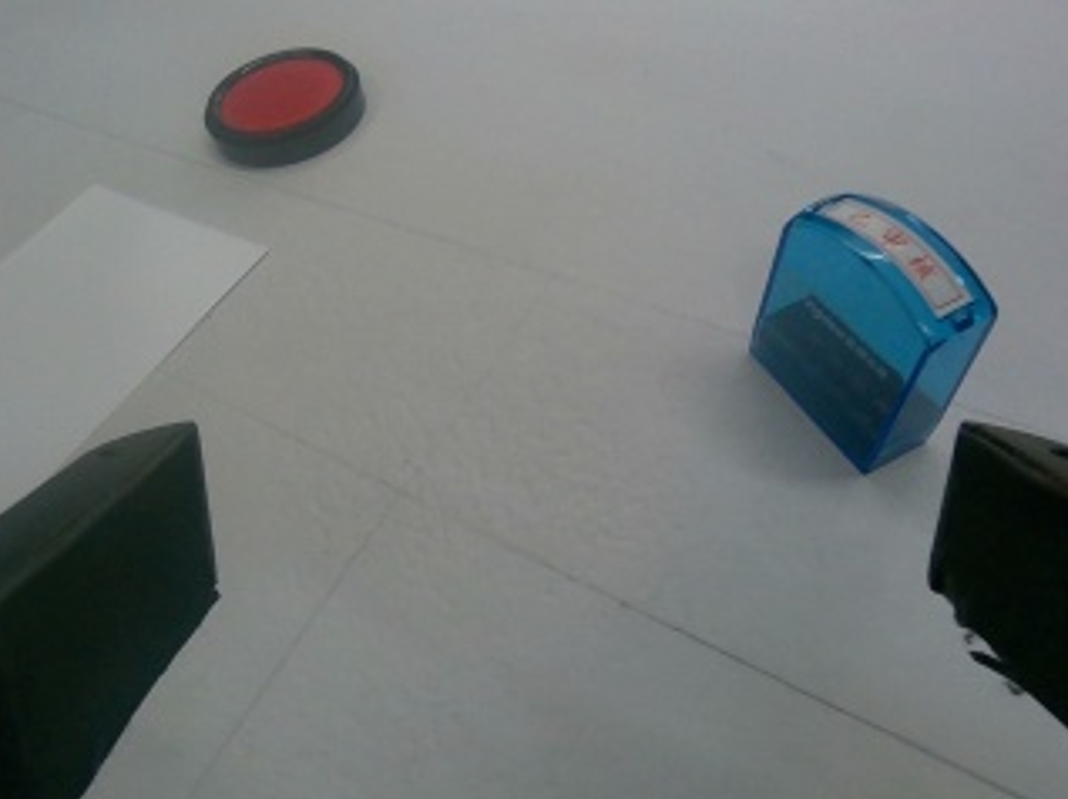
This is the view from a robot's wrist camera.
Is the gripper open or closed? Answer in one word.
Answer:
Open
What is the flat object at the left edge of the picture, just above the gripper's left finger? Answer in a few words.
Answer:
A sheet of white paper
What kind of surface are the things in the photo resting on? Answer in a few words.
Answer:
A pale, off-white flat surface
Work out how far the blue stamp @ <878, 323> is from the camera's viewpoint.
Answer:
The camera is 16.2 cm from the blue stamp @ <878, 323>.
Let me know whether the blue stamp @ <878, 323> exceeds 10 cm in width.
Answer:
no
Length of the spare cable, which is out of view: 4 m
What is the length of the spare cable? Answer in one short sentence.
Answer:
The spare cable is 4 m long.
